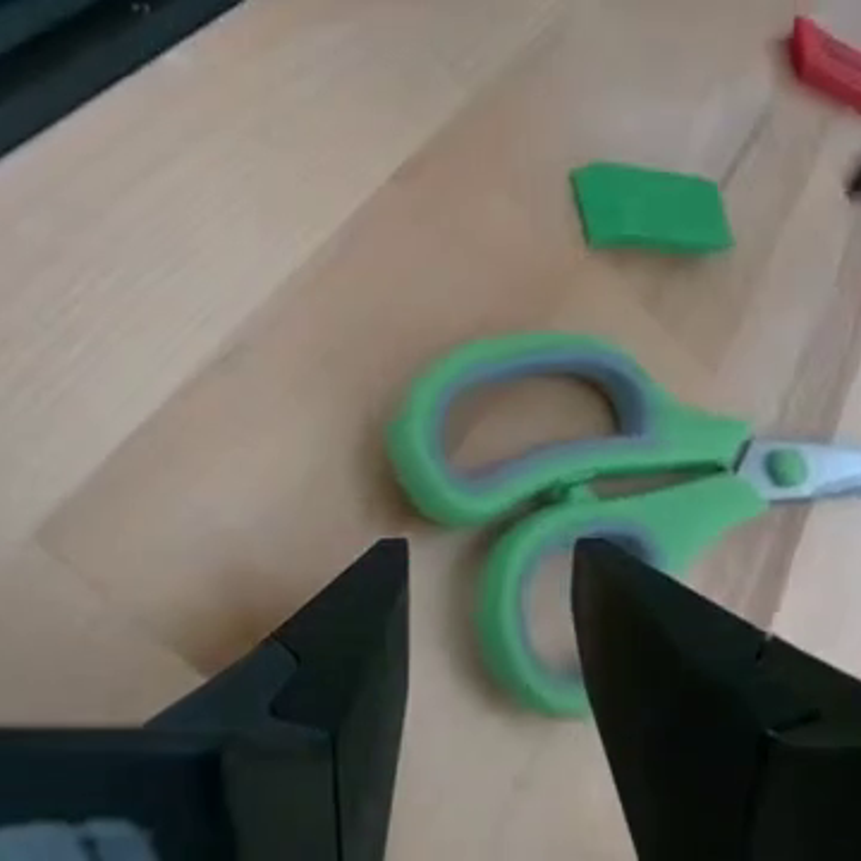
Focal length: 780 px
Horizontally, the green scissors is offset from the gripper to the right.
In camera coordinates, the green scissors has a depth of 18 centimetres.
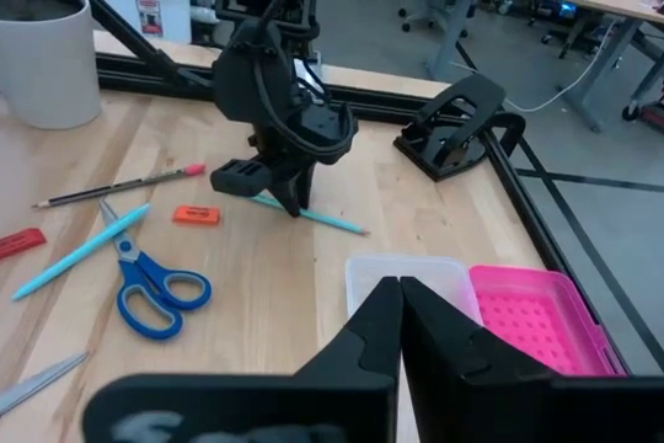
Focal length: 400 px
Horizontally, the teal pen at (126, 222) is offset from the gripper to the left.
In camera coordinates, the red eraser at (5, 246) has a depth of 37 centimetres.
